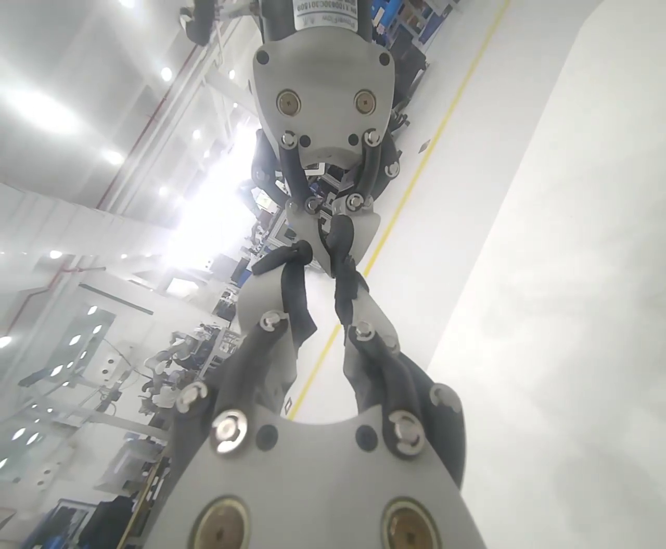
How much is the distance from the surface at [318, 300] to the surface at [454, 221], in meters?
approximately 1.893 meters
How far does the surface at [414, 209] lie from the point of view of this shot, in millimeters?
approximately 1957 millimeters
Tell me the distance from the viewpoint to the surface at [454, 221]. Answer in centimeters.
approximately 146.4 centimeters
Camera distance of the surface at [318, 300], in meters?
approximately 2.995 meters
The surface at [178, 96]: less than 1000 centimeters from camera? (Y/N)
Y
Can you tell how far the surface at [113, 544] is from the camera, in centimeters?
approximately 276.6 centimeters
